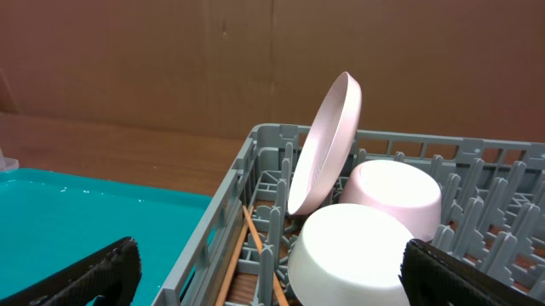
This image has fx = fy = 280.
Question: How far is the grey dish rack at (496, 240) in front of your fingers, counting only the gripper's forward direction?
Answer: The forward distance from the fingertips along the gripper's axis to the grey dish rack at (496, 240) is 120 mm.

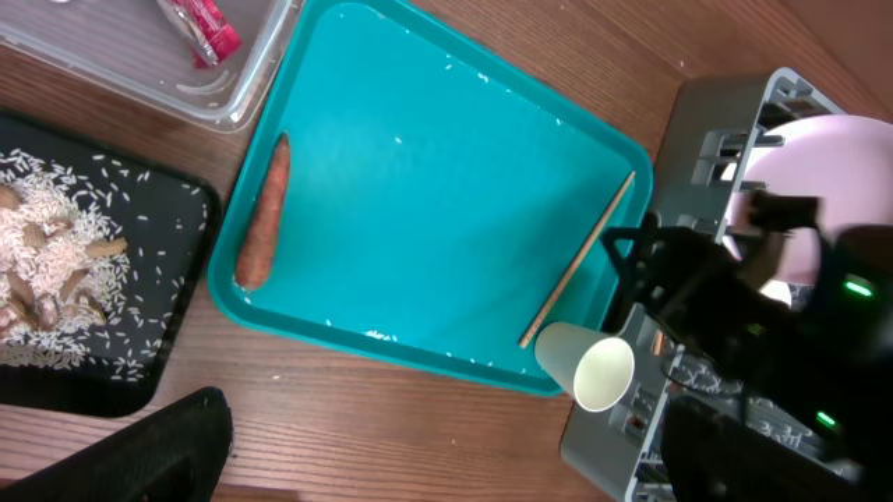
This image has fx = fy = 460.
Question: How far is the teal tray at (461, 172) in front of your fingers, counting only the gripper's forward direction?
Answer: The forward distance from the fingertips along the gripper's axis to the teal tray at (461, 172) is 359 mm.

